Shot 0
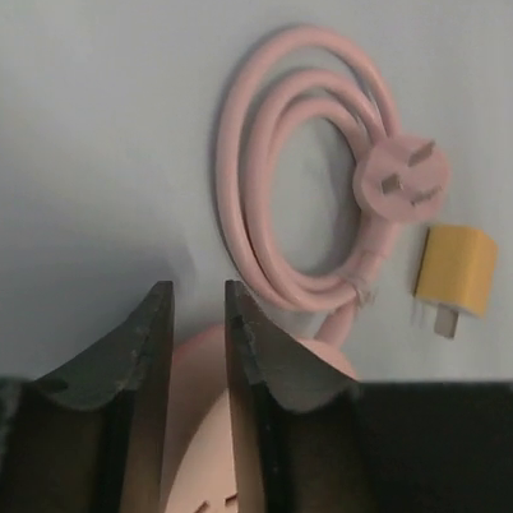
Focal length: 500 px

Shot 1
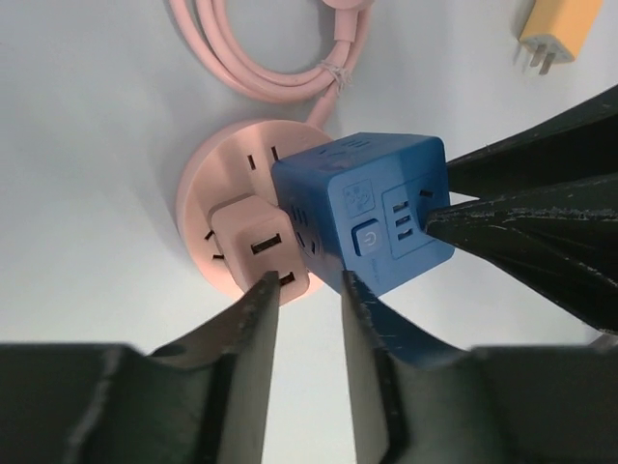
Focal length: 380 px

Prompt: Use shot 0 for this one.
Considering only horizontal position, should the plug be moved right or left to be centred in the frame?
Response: Left

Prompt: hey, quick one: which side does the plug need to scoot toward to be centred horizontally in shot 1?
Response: Left

